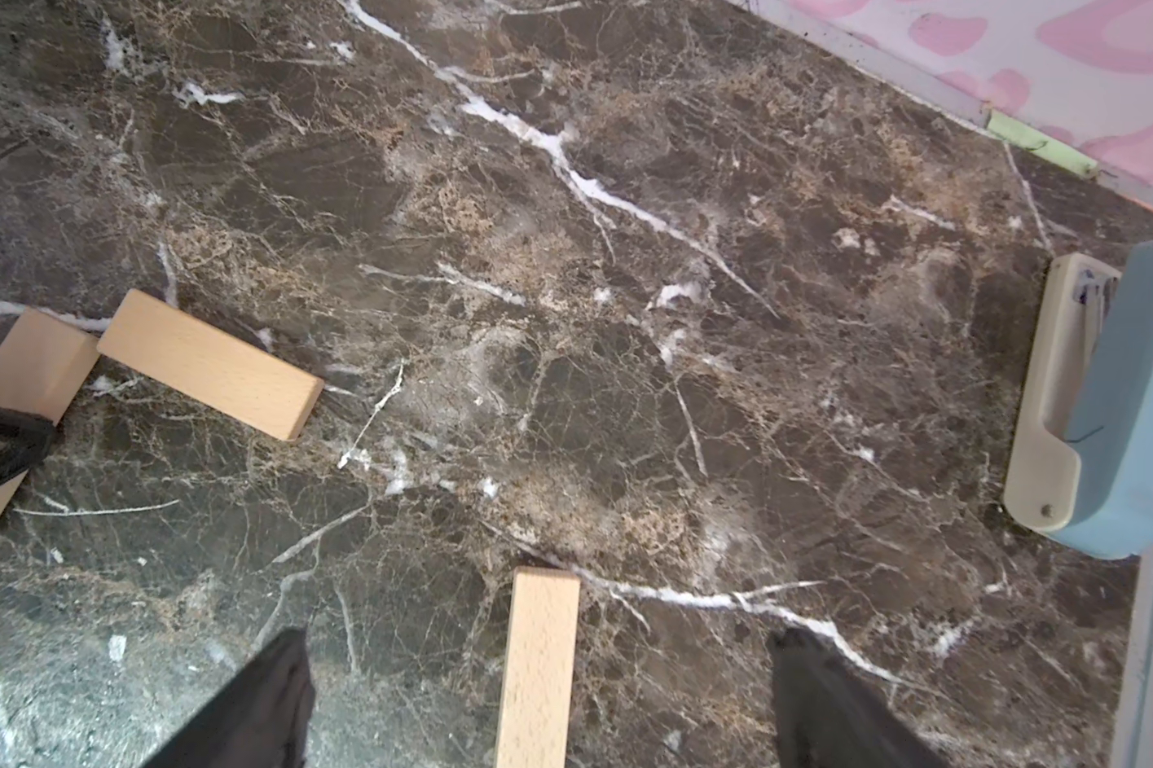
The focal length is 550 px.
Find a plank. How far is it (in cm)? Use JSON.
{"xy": [43, 360], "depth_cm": 23.0}
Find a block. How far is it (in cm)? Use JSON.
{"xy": [543, 625], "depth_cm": 24.3}
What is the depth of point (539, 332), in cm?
27.7
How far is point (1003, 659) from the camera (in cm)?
28.4
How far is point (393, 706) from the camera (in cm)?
24.4
